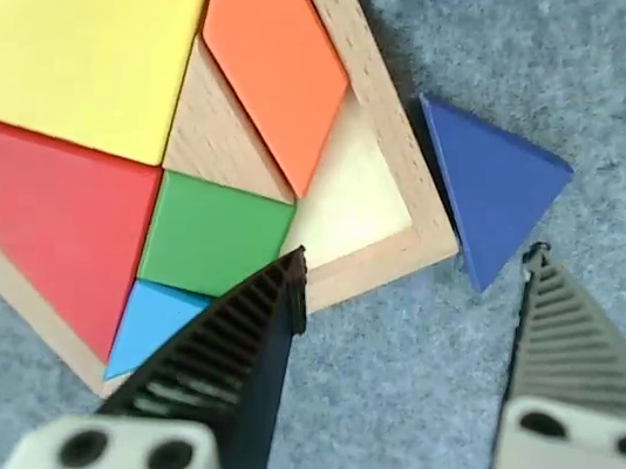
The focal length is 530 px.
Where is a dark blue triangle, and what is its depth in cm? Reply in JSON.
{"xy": [502, 181], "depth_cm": 14.5}
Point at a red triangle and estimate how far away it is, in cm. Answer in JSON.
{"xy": [63, 208], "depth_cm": 13.6}
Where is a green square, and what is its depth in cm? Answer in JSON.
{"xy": [215, 233], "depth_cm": 14.1}
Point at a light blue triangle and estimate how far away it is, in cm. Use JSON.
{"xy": [157, 310], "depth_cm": 14.9}
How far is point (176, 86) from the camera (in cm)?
12.4
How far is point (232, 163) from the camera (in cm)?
13.3
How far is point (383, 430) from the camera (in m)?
0.195
